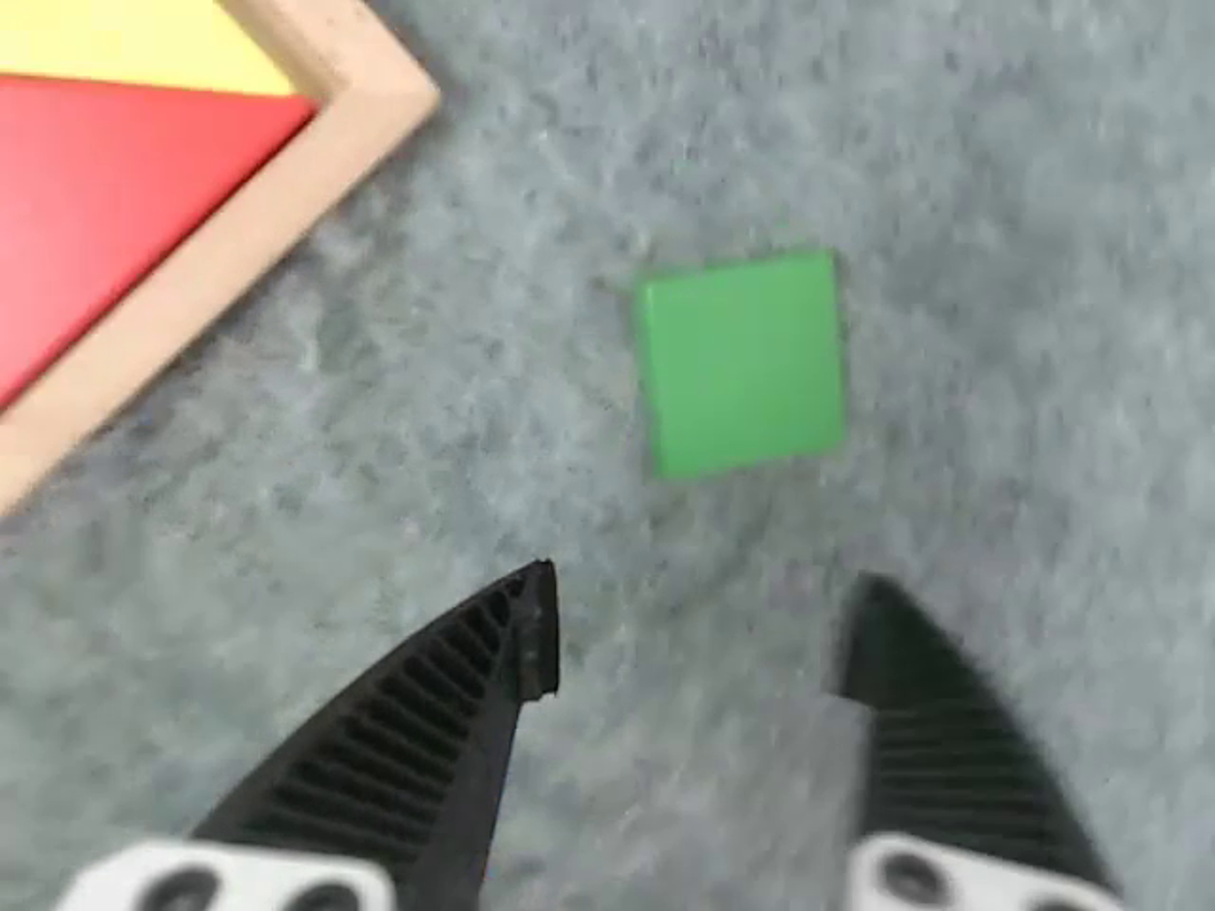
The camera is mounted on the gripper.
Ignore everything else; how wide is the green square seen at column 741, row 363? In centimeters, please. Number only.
3.8
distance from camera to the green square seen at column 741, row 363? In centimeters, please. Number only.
15.3
